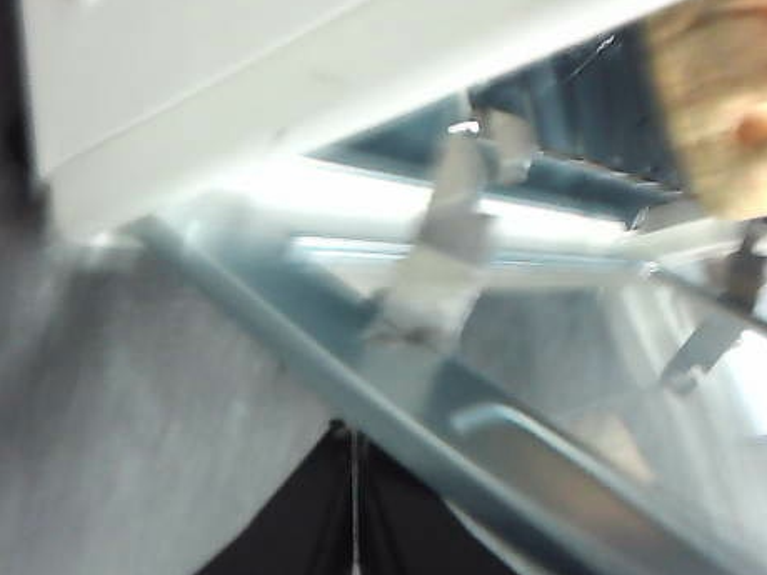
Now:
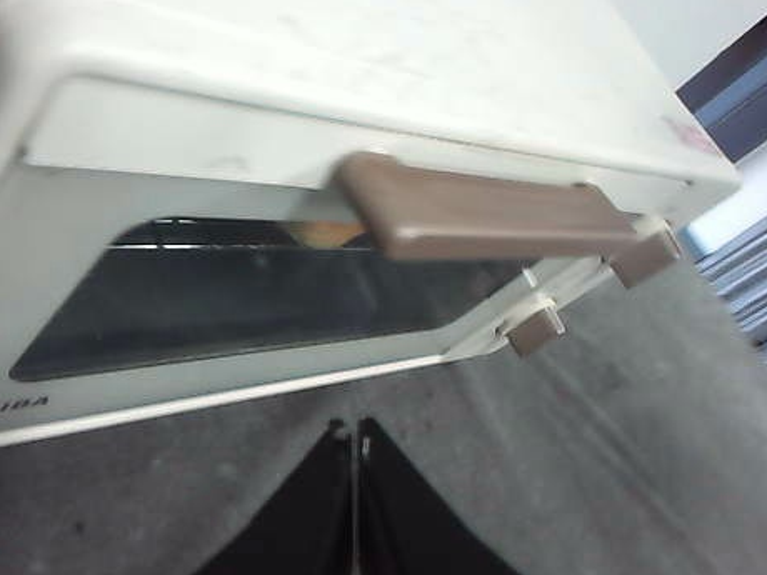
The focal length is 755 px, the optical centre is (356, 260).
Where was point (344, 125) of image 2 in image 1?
out of view
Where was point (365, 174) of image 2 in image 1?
out of view
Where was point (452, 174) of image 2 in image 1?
out of view
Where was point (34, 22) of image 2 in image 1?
out of view
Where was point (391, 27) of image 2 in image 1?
out of view
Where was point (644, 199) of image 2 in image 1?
out of view
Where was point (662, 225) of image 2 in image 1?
out of view
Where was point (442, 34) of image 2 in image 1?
out of view
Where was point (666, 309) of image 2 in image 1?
hidden
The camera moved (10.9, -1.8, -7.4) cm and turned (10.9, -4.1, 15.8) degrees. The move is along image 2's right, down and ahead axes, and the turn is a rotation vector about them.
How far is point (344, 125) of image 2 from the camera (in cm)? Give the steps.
Same point in image 1: out of view, so can't triangulate
Estimated depth ≈ 17.2 cm
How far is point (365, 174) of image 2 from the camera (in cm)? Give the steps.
Same point in image 1: out of view, so can't triangulate
Estimated depth ≈ 18.1 cm
